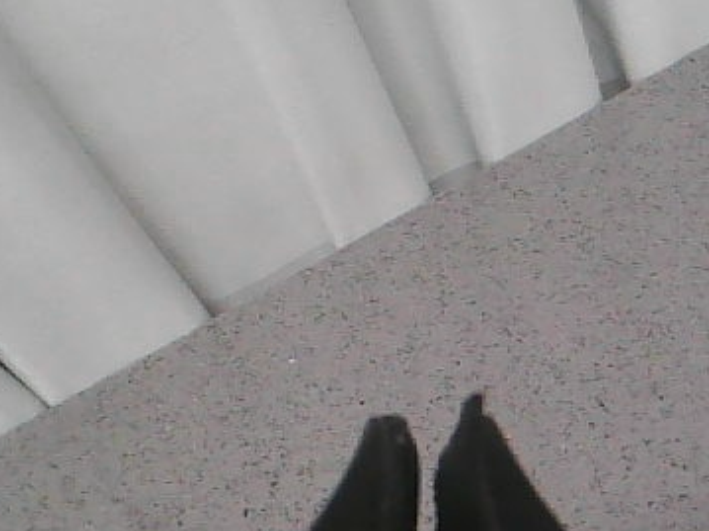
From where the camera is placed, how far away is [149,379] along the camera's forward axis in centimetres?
59.1

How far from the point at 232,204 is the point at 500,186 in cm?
16.8

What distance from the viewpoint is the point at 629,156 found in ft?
1.948

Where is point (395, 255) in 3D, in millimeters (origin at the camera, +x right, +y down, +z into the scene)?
(26, -6, 597)

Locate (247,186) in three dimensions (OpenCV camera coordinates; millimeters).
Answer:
(-61, -46, 567)

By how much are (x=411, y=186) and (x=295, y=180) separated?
0.079m

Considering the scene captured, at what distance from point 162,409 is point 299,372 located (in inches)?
3.18

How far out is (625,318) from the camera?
0.522 m

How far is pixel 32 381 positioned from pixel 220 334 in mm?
106

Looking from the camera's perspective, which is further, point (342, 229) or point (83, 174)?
point (342, 229)

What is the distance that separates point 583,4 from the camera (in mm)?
610

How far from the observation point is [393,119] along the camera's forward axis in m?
0.561

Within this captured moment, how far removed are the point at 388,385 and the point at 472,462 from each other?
442 millimetres

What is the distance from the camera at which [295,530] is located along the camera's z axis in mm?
501

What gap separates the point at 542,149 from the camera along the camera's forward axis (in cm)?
62.0

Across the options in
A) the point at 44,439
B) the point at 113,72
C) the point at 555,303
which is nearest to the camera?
the point at 113,72

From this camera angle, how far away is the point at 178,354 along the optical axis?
59.7 cm

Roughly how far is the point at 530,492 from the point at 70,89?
45.1 cm

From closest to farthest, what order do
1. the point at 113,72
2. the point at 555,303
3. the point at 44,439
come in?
the point at 113,72, the point at 555,303, the point at 44,439

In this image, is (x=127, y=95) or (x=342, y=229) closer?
(x=127, y=95)

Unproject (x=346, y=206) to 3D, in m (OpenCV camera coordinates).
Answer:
(-0.005, -0.036, 0.584)

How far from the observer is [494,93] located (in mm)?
578

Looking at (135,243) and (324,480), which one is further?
(135,243)
